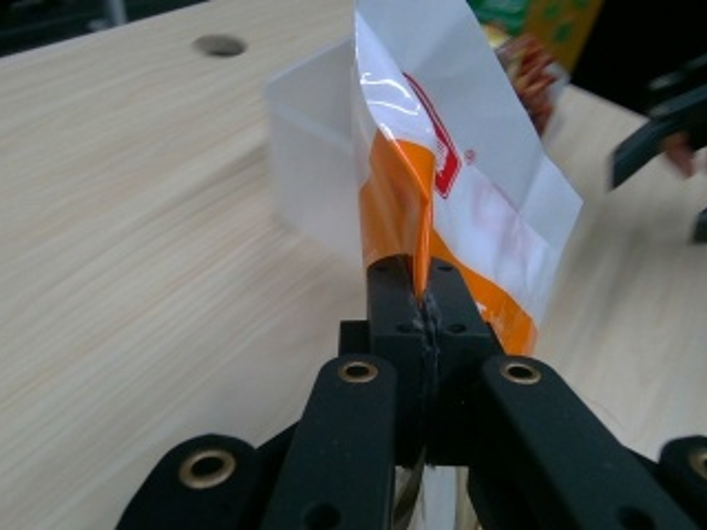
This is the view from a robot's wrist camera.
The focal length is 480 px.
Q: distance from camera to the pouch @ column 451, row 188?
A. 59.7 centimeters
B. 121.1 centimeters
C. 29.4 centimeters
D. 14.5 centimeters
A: D.
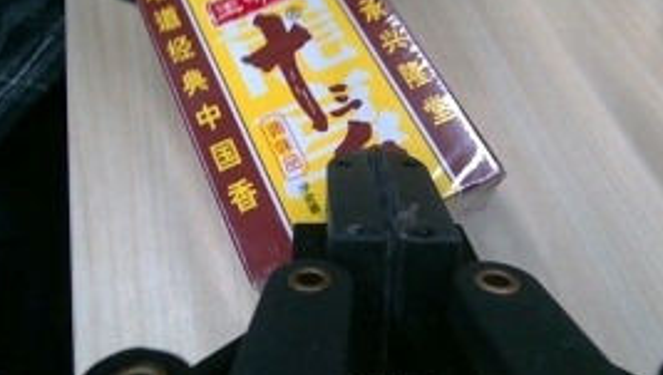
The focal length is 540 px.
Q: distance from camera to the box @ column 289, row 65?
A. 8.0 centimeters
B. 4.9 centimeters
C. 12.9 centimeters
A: C.
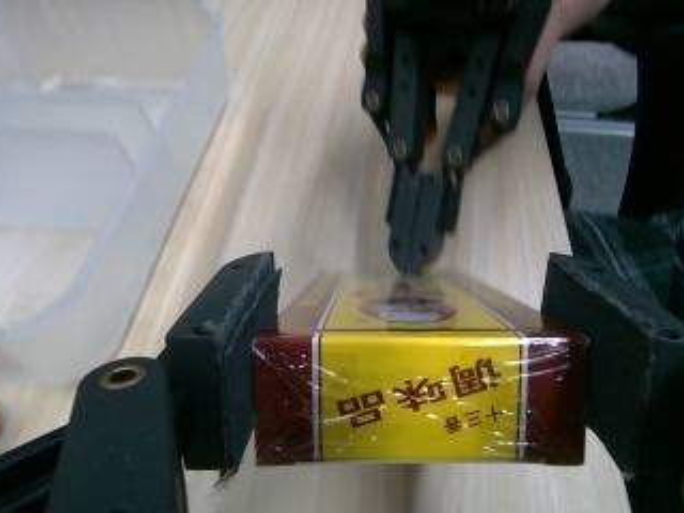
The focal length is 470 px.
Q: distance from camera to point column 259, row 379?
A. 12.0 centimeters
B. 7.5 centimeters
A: B.
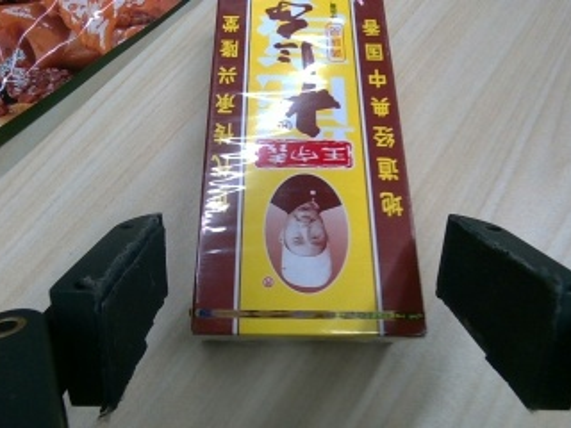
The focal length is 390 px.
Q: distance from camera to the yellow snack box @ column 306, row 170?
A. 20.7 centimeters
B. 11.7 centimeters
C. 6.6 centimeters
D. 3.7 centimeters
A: B.
